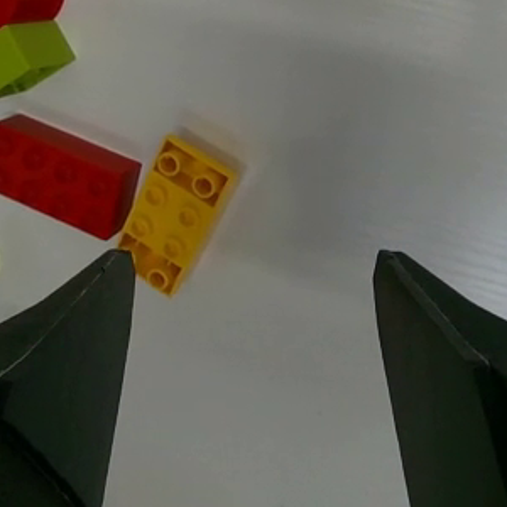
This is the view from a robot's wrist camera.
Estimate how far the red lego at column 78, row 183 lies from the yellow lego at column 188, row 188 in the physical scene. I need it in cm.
~4.9 centimeters
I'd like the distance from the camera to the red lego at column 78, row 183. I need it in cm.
~27.4 centimeters
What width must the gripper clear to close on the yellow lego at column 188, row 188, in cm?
~3.3 centimeters
